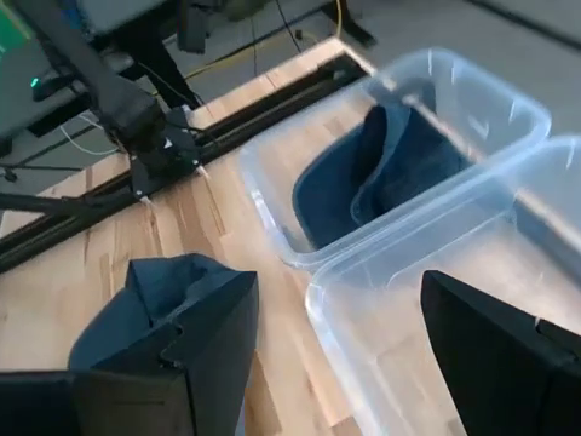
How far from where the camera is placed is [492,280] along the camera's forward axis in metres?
0.40

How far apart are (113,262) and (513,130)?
1.876 ft

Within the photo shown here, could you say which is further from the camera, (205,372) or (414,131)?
(414,131)

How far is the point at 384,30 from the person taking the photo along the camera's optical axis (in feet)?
8.29

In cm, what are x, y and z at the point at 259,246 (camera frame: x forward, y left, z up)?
(53.6, 4.1, -3.8)

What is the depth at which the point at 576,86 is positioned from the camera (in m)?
1.67

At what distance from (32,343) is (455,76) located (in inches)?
25.67

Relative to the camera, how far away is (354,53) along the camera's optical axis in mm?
742

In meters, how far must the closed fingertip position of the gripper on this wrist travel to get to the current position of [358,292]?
0.34

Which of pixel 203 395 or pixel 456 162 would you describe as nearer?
pixel 203 395

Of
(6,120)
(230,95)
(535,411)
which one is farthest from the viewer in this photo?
(6,120)

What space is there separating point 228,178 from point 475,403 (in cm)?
60.2

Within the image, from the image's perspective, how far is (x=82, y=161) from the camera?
2657mm

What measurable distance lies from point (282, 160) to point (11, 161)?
3.24 metres

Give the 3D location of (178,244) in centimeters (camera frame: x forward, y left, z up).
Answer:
(59.6, 16.7, -3.9)

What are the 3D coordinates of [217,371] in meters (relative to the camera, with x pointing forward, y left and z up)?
(0.071, 0.013, -0.028)

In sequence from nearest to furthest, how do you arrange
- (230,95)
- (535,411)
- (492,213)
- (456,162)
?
(535,411)
(492,213)
(456,162)
(230,95)

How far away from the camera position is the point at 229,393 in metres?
0.08

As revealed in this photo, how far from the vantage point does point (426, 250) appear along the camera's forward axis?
0.39m

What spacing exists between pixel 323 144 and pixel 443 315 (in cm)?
55.5

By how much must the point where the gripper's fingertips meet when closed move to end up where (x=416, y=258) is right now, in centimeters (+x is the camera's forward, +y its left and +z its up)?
(29.1, -11.5, -2.3)

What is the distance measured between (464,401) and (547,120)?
0.31 meters

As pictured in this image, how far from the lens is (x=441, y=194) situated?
0.30 m

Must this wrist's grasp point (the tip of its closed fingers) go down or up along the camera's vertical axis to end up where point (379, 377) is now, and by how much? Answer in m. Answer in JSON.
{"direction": "down", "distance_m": 0.137}

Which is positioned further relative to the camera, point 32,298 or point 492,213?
point 32,298

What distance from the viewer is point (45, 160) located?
2860mm

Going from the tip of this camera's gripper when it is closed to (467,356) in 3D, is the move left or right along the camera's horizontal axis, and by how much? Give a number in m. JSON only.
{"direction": "right", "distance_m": 0.021}
